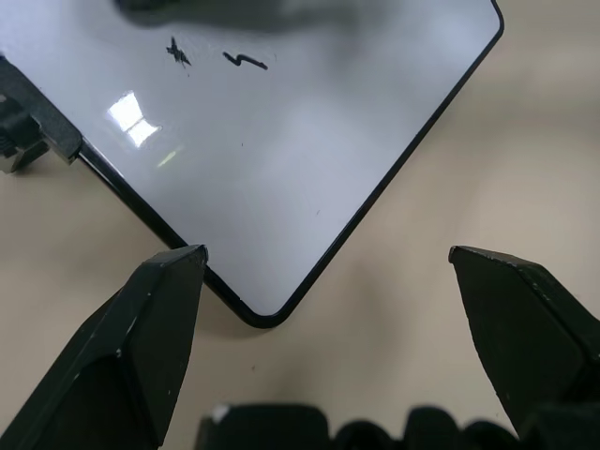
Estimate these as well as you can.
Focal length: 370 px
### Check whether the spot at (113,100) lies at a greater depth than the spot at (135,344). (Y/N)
Y

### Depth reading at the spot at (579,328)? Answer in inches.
Its depth is about 2.4 inches.

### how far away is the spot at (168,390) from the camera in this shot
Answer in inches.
Looks like 2.9 inches.

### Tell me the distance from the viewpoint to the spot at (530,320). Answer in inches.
2.8 inches.

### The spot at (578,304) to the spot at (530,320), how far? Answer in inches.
roughly 0.3 inches

